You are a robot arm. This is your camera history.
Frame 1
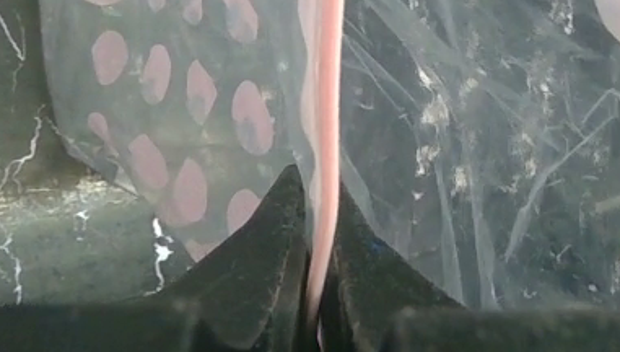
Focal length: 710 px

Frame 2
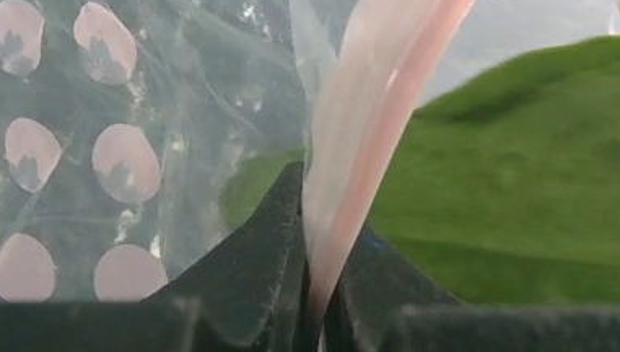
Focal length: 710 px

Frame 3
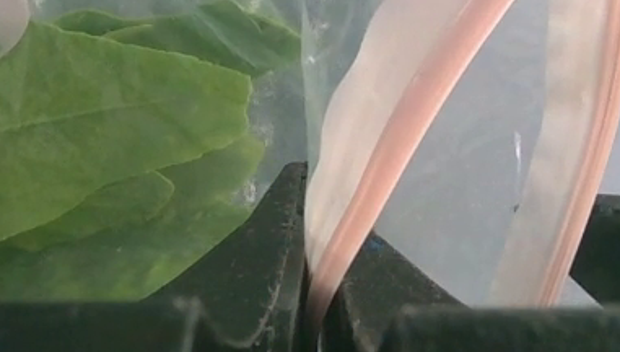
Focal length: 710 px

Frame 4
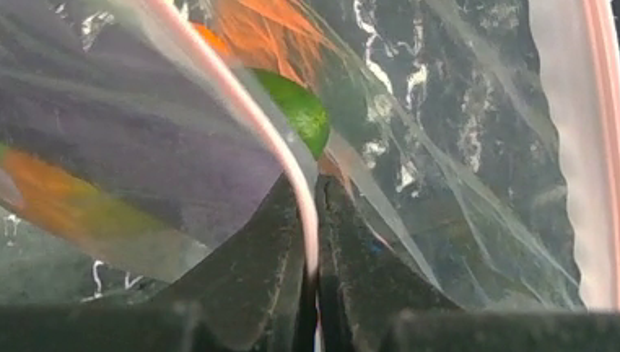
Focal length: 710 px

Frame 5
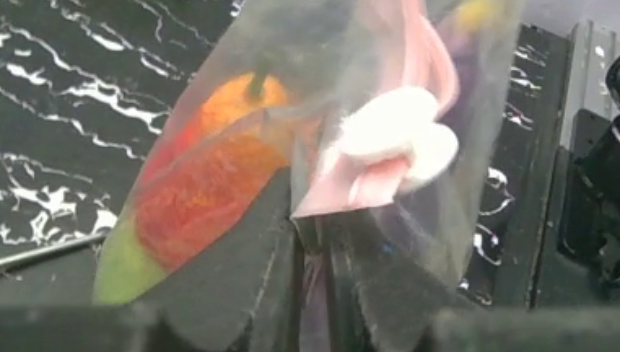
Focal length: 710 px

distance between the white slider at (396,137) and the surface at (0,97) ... 437 mm
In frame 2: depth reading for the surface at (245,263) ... 96 mm
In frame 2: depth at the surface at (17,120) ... 395 mm
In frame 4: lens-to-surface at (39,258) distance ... 379 mm
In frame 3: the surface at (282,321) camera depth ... 80 mm
